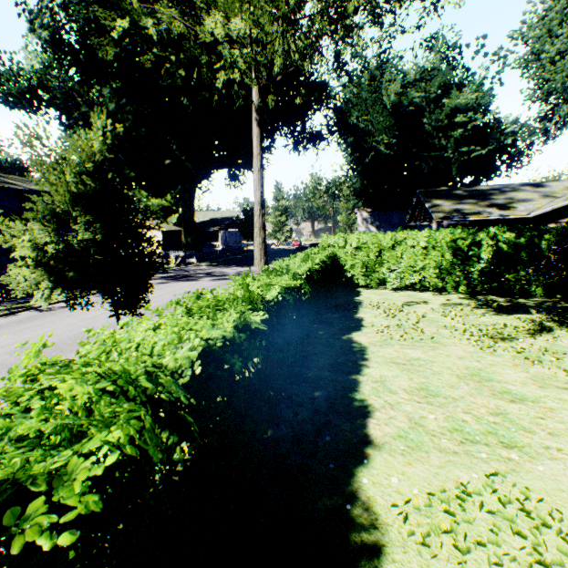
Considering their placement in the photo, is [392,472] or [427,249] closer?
[392,472]

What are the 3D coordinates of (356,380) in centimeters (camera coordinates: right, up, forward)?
(153, -202, 609)

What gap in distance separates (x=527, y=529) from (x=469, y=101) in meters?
42.1

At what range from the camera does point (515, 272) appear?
482 inches

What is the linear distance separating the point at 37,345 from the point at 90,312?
40.8 feet

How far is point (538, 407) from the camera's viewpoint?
493 cm

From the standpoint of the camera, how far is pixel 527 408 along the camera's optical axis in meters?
4.92

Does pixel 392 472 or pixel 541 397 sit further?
pixel 541 397

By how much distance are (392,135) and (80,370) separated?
41.6 meters

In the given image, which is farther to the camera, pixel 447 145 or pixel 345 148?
pixel 345 148

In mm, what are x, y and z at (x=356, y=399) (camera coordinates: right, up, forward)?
(1354, -2149, 5399)

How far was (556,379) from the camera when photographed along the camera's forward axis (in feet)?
19.0

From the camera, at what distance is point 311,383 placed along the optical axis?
6.06 m

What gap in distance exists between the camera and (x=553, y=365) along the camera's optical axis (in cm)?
640

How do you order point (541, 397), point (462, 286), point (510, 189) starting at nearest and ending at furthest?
point (541, 397) → point (462, 286) → point (510, 189)

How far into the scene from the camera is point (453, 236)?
13.2 metres

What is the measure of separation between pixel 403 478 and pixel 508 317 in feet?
28.8

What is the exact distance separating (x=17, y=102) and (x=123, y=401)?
111 ft

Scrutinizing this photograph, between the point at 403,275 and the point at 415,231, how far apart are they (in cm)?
259

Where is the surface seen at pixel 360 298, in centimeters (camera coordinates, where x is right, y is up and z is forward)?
(356, -68, 1353)

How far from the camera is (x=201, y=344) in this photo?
99.9 inches

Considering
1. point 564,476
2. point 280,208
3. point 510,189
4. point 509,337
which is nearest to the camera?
point 564,476

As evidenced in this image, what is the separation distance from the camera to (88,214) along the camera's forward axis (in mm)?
5427
